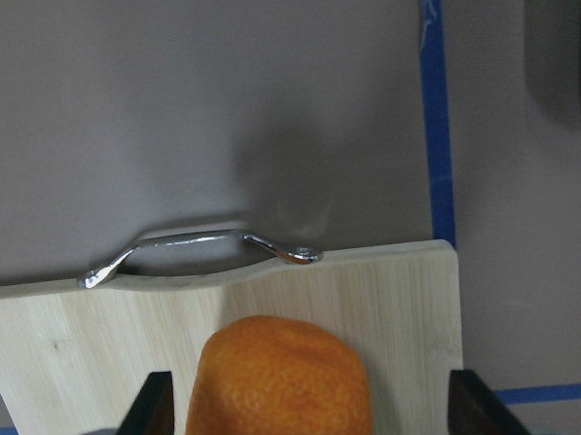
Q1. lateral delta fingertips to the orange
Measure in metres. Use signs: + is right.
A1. -0.009

